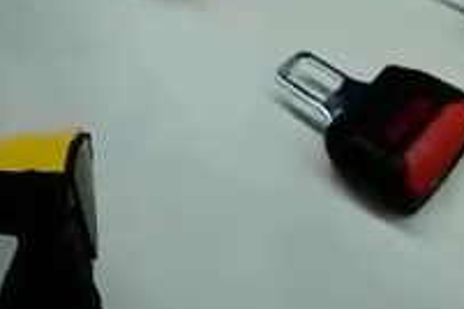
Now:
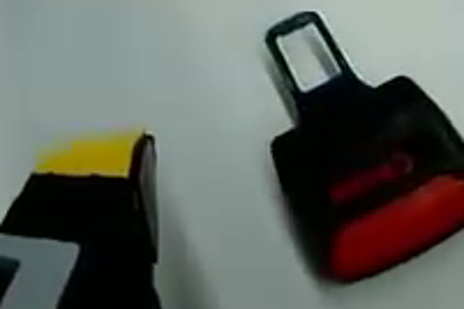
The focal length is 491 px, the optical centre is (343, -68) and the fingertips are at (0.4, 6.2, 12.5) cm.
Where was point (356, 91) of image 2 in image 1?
[361, 86]
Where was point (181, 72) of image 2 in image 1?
[206, 127]
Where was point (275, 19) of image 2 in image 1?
[278, 64]
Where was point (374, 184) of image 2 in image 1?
[413, 122]
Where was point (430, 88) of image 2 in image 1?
[409, 66]
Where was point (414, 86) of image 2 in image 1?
[400, 68]
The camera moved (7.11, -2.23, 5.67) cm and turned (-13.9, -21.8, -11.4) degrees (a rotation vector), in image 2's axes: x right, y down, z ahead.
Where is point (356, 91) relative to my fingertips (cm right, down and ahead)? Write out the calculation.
Same point in image 1: (361, 86)
Lens distortion: small
With the camera's turn undone = (361, 86) rotated by (13.9, 21.8, 11.4) degrees = (533, -12)
Disparity in x = 533 - 356 = 177 px
Pixels from centre = 533 - 343 = 190 px
Depth = (focal length * move right - pixels from centre * move ahead) / disparity = (491 * 7.11 - 190 * 5.67) / 177 = (3491.01 - 1077.3) / 177 = 2413.71 / 177 = 13.6 cm
Right of the camera ~ 0.4 cm
Down from the camera ~ 4.6 cm
From the fingertips = (right, down, depth) - fingertips = (0.4, 4.6, 13.6) - (0.4, 6.2, 12.5) = (0.0, -1.6, 1.1) cm
Would closing now pinch that exact spot? maybe
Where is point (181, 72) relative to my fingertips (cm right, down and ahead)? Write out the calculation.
Same point in image 1: (206, 127)
Lens distortion: significant, but it mostly cancels in the depth
With the camera's turn undone = (206, 127) rotated by (13.9, 21.8, 11.4) degrees = (377, -16)
Disparity in x = 377 - 181 = 196 px
Pixels from centre = 377 - 343 = 34 px
Depth = (focal length * move right - pixels from centre * move ahead) / disparity = (491 * 7.11 - 34 * 5.67) / 196 = (3491.01 - 192.78) / 196 = 3298.23 / 196 = 16.8 cm
Right of the camera ~ -6.0 cm
Down from the camera ~ 5.2 cm
From the fingertips = (right, down, depth) - fingertips = (-6.0, 5.2, 16.8) - (0.4, 6.2, 12.5) = (-6.4, -1.0, 4.3) cm
Would closing now pinch that exact spot? no
